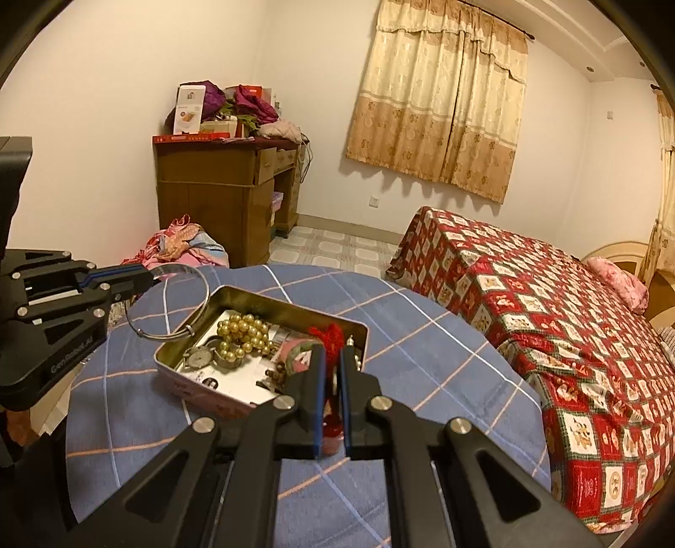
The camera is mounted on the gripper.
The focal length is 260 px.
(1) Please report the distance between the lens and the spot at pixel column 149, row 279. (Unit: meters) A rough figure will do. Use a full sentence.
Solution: Measured from the camera, the spot at pixel column 149, row 279 is 0.16 m away.
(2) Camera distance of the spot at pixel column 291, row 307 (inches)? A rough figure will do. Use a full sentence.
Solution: From the viewpoint of this photo, the spot at pixel column 291, row 307 is 13 in away.
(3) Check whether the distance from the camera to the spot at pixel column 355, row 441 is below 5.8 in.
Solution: Yep.
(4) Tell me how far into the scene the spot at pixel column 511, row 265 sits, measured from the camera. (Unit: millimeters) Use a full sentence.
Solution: The spot at pixel column 511, row 265 sits 767 mm from the camera.
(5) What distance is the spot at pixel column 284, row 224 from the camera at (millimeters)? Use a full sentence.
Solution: From the viewpoint of this photo, the spot at pixel column 284, row 224 is 2059 mm away.
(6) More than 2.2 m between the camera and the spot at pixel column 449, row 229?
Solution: Nope.
